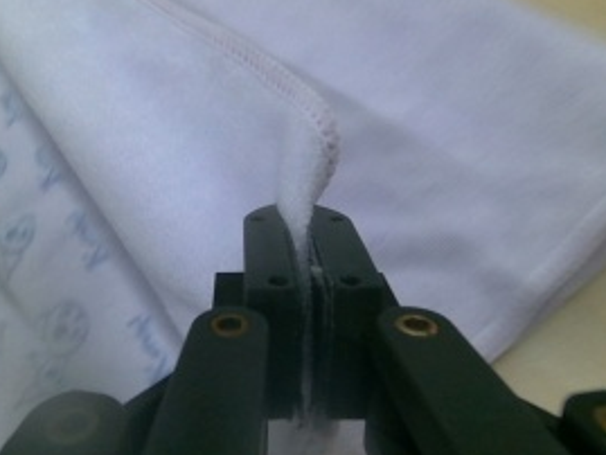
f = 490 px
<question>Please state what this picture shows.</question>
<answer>The picture shows a dark gripper pinching the stitched edge of a white cloth, with a blue-printed white fabric visible at the left.</answer>
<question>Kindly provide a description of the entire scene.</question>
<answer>A dark gripper with round brass-coloured fittings reaches in from the bottom of the view and grasps a fold of plain white cloth with a stitched edge. To the left lies white fabric printed with pale blue drawings and lettering. A pale yellowish surface is visible at the right side.</answer>
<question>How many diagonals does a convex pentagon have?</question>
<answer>Five</answer>
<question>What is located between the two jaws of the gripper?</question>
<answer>A fold of white cloth</answer>
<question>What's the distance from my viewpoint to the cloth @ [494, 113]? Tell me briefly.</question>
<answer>18.3 cm or so.</answer>
